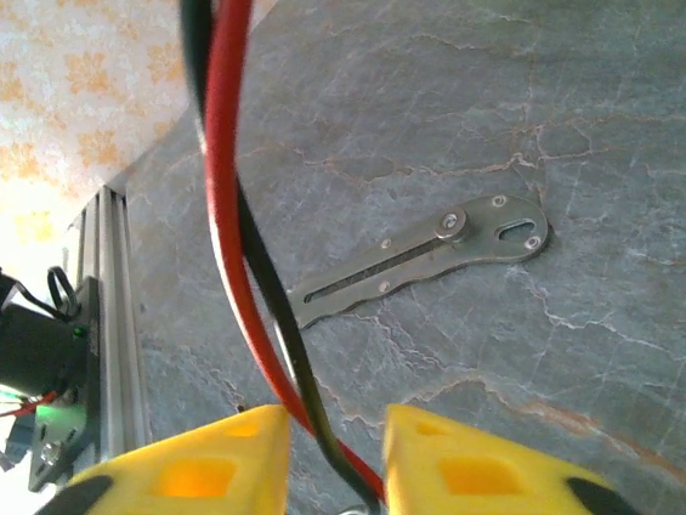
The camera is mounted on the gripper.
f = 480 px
the spot at (344, 493) z-depth (centimetres) = 18
estimated depth of the spot at (601, 467) (centimetres) = 13
excess range of the spot at (499, 271) relative to the spot at (659, 428) (centimetres) = 5
the spot at (627, 226) z distance from camera (centimetres) = 16
the spot at (627, 226) / the spot at (499, 271) distance (centimetres) = 4
the spot at (273, 452) camera depth (centimetres) = 8
